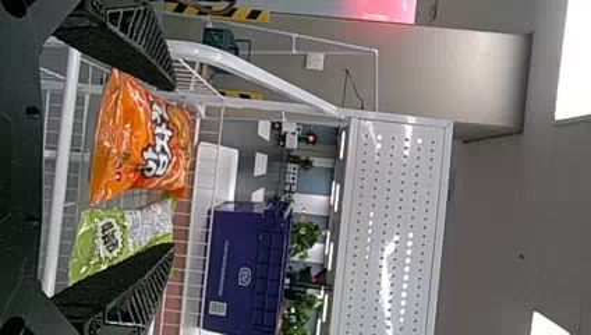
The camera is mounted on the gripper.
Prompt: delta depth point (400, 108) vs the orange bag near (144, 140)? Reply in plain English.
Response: The offset in depth of point (400, 108) relative to the orange bag near (144, 140) is 1.75 m.

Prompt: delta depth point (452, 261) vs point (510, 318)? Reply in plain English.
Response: The offset in depth of point (452, 261) relative to point (510, 318) is 0.87 m.

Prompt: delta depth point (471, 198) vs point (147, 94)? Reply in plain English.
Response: The offset in depth of point (471, 198) relative to point (147, 94) is 2.33 m.

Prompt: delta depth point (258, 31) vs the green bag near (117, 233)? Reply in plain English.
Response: The offset in depth of point (258, 31) relative to the green bag near (117, 233) is 1.81 m.

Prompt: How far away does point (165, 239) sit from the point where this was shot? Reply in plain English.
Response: The camera sees point (165, 239) at a depth of 0.51 m.

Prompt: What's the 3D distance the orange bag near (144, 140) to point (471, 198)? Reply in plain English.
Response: The orange bag near (144, 140) and point (471, 198) sit about 2.98 m from each other.

